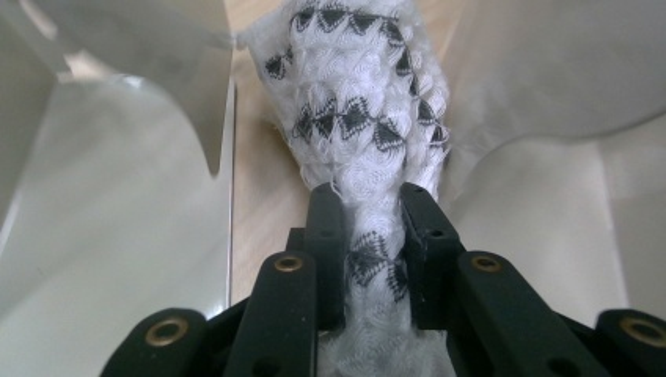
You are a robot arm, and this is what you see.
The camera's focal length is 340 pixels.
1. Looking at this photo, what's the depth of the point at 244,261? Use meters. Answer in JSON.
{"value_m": 0.133}
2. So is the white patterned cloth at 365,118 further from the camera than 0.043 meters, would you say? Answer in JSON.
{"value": true}
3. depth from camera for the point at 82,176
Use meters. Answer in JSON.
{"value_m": 0.142}
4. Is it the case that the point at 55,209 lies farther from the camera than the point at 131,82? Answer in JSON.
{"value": false}
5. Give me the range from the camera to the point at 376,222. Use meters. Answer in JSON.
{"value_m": 0.088}
